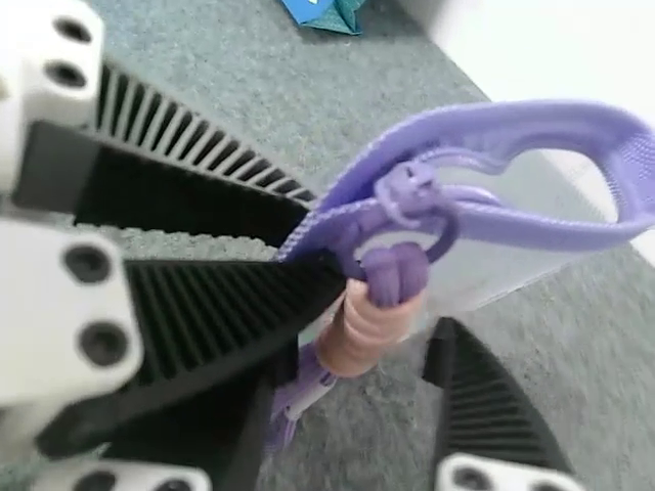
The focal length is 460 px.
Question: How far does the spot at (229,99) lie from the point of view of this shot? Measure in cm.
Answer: 39.8 cm.

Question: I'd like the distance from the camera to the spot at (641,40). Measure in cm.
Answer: 35.9 cm.

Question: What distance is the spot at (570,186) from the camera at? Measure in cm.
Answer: 44.2 cm.

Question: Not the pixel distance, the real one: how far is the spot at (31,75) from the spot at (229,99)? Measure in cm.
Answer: 34.8 cm.

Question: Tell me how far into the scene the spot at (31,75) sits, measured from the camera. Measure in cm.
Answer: 6.8 cm.

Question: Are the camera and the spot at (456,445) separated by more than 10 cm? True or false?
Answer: False.

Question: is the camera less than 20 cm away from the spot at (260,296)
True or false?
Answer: True.

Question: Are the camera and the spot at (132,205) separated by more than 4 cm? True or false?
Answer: True.

